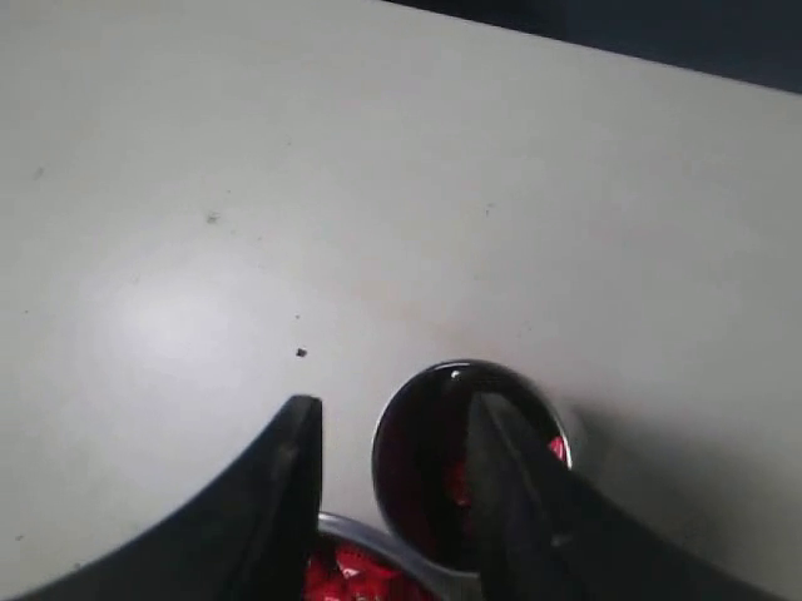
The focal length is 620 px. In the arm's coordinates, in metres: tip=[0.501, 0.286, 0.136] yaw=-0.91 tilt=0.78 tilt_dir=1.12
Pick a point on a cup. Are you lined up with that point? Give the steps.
Cup: at (420, 438)
Spot straight below the gripper: (541, 466)
Offset right in the image ~ -0.033 m
Offset up in the image ~ 0.008 m
Image right, in the arm's axes = (cos(yaw), sin(yaw)) = (cos(-0.91), sin(-0.91)) = (0.614, -0.790)
Image up, in the arm's axes = (-sin(yaw), cos(yaw)) = (0.790, 0.614)
Move = offset right * image right + offset up * image up = -0.033 * (0.614, -0.790) + 0.008 * (0.790, 0.614) = (-0.014, 0.031) m
Target = tip + move = (0.501, 0.286) + (-0.014, 0.031) = (0.487, 0.317) m
Distance to move = sqrt((-0.014)**2 + 0.031**2) = 0.034 m
Lined up (within 0.02 m)? 0.034 >= 0.02, so no
